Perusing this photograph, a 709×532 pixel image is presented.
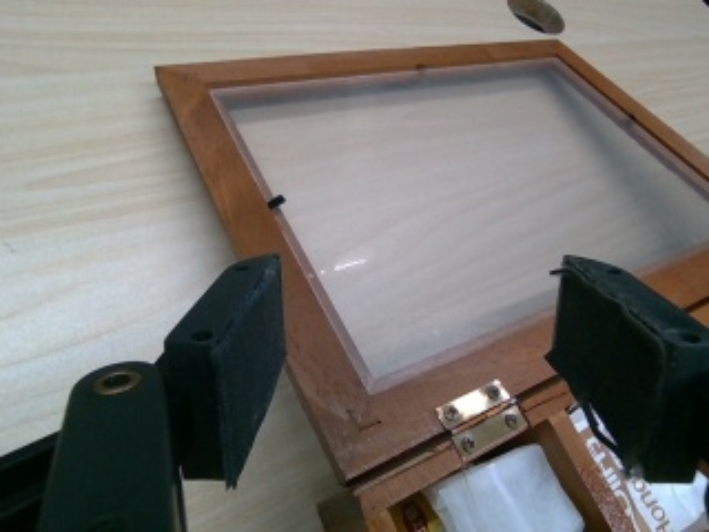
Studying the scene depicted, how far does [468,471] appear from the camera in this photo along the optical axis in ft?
0.443

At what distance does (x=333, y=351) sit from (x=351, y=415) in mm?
20

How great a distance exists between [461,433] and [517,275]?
0.382 ft

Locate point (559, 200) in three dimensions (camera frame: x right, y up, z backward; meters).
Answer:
(0.115, 0.037, -0.263)

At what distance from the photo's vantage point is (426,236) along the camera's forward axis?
227mm

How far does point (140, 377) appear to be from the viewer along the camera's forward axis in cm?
7.1

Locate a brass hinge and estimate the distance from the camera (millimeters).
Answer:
[479,406], 138 millimeters

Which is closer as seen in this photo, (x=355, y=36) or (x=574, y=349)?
(x=574, y=349)

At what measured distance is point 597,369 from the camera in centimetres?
7.4

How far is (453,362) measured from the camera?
14.6 centimetres

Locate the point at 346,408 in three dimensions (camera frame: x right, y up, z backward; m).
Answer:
(-0.002, -0.039, -0.132)

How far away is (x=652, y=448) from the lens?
64 millimetres

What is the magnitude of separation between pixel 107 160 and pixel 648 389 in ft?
0.690

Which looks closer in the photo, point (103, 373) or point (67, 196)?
point (103, 373)

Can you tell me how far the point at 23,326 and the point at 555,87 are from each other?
0.323 meters

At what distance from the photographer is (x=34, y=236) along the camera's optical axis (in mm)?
182

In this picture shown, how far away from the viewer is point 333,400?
0.133m

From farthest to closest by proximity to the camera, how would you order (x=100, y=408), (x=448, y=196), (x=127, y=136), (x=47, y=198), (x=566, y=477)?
(x=448, y=196) → (x=127, y=136) → (x=47, y=198) → (x=566, y=477) → (x=100, y=408)
